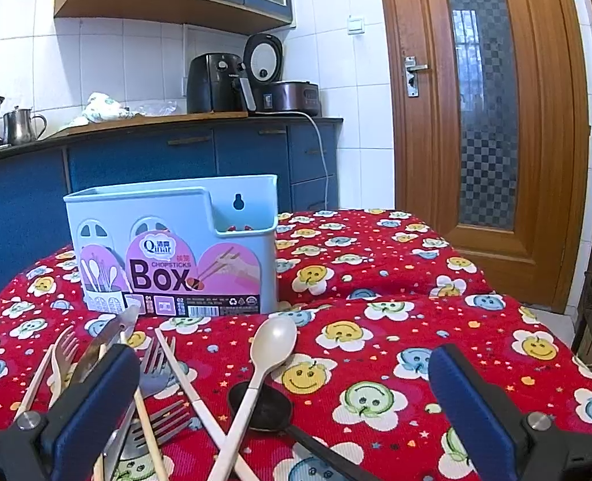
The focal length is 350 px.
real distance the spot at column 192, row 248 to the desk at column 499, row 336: 9 inches
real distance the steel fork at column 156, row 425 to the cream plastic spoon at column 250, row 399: 2 inches
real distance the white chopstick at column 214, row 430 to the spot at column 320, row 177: 57 inches
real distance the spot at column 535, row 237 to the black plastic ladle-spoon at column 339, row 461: 59 inches
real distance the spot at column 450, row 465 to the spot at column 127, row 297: 11 inches
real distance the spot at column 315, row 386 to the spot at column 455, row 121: 55 inches
